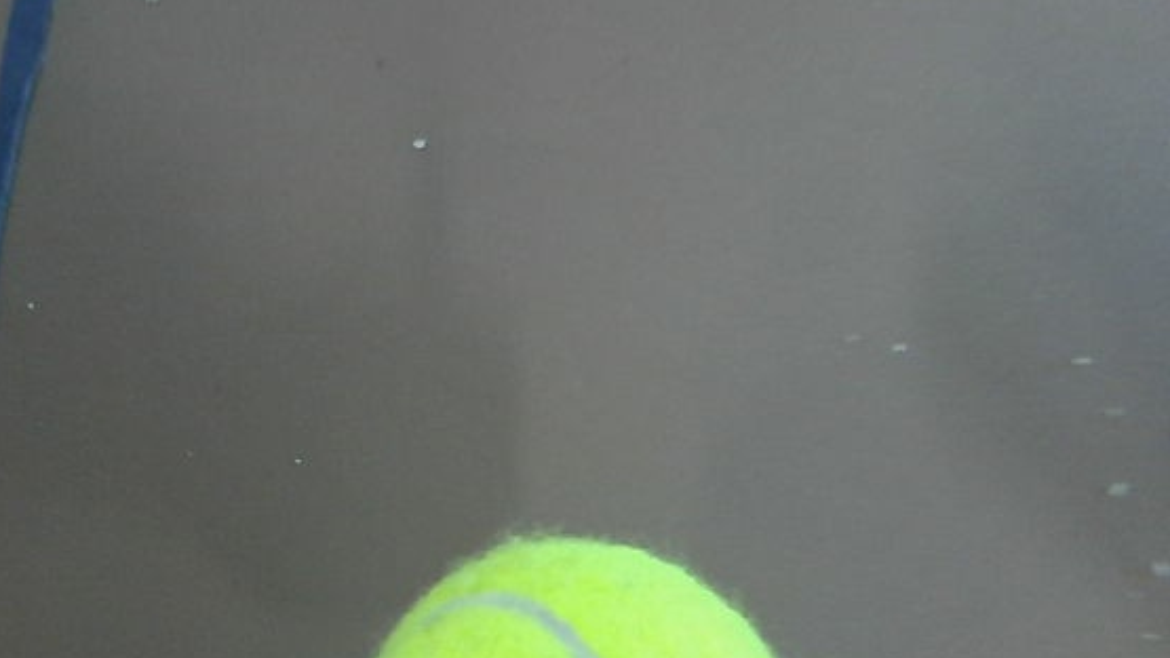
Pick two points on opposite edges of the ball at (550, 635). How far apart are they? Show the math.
Real span ≈ 5.8 cm
Opposite edges: (388, 635), (759, 635)
Span in the image = 759 - 388 = 371 px
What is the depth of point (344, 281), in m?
0.24
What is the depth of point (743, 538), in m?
0.23
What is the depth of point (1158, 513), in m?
0.24
